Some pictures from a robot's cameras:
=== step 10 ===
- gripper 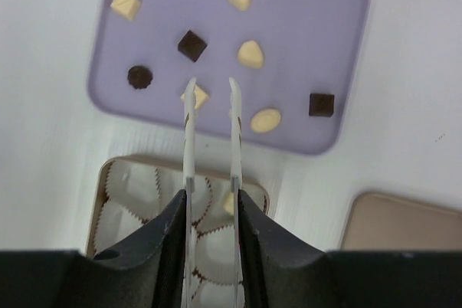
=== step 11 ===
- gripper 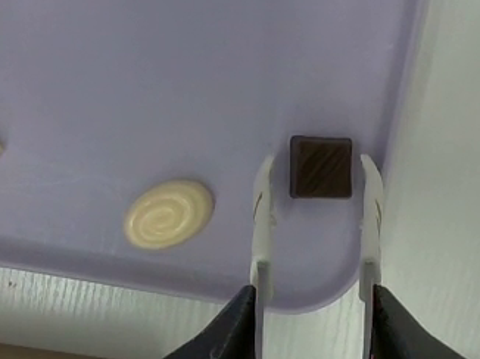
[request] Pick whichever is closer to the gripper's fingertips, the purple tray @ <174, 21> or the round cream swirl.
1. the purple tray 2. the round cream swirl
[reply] 2
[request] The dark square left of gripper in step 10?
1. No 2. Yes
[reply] 2
